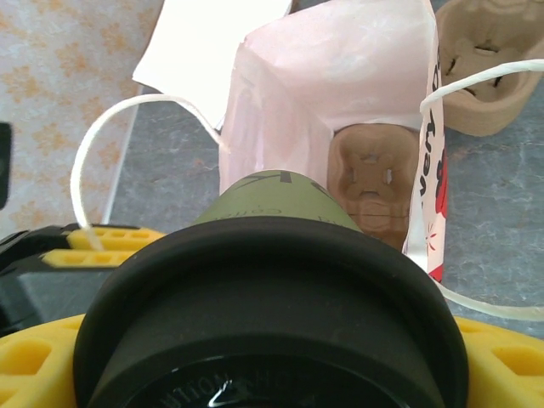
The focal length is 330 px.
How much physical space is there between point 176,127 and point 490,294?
517mm

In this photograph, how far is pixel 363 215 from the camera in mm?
384

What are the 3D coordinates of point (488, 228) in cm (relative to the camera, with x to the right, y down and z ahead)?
(23.8, 3.0, 36.8)

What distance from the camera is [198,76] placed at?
0.492 metres

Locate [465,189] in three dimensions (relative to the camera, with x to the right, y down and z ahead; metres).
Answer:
(0.220, -0.014, 0.382)

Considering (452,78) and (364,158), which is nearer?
(452,78)

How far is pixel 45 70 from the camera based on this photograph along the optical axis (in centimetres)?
54.1

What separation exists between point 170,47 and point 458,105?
434 mm

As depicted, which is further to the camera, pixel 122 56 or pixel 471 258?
pixel 122 56

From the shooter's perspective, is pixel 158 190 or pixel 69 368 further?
pixel 158 190

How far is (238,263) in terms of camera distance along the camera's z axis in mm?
63

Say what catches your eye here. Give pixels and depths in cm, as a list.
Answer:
- brown pulp carrier (374, 183): 38.5 cm
- black lid (272, 314): 5.2 cm

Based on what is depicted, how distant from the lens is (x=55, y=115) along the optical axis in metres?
0.574

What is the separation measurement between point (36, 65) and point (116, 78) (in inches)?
5.69

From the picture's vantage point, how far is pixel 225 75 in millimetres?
468

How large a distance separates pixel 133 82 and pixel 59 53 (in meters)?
0.149

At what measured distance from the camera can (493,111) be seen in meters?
0.280

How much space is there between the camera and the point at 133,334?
0.061 m
